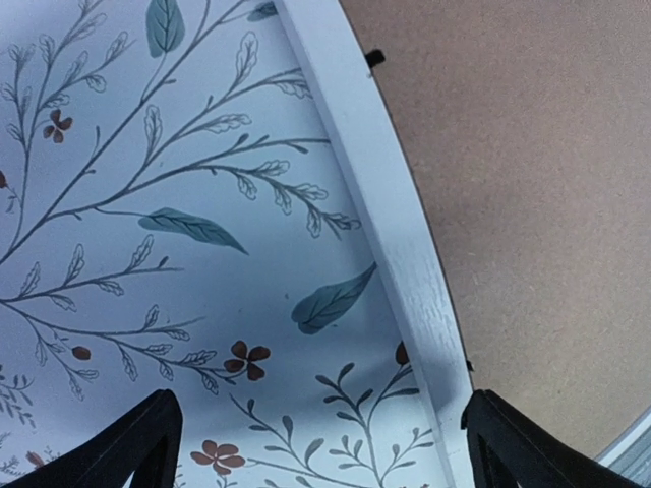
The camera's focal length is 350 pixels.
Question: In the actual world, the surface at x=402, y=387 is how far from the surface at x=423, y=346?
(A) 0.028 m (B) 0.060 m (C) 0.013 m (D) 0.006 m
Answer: (A)

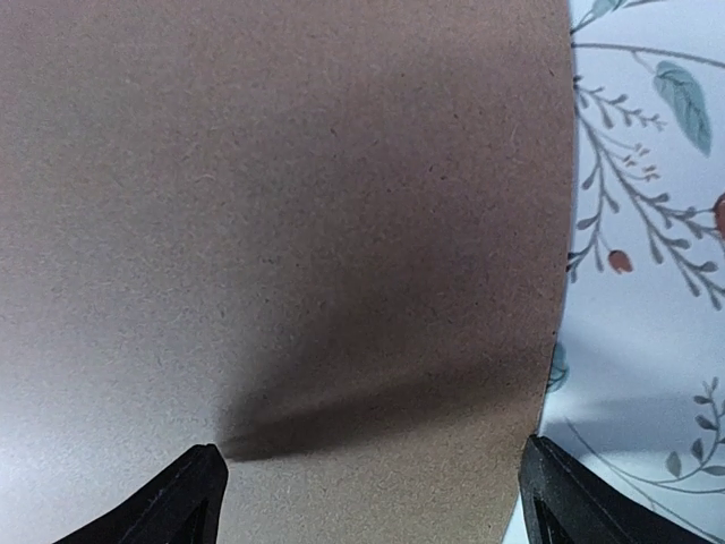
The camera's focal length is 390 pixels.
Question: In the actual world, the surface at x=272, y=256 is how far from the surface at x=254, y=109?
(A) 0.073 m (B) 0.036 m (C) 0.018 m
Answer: (B)

